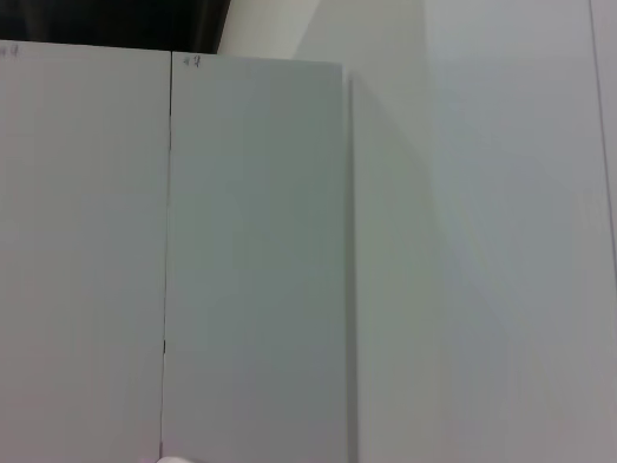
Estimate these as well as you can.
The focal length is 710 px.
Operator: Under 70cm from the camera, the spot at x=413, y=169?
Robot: no
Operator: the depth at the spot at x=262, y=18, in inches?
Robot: around 92.6in
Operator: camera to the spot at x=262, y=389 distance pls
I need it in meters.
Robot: around 1.353m
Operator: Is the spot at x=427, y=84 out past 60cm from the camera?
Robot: yes
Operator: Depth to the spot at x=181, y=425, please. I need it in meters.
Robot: around 1.312m
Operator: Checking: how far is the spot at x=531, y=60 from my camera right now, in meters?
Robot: around 0.770m
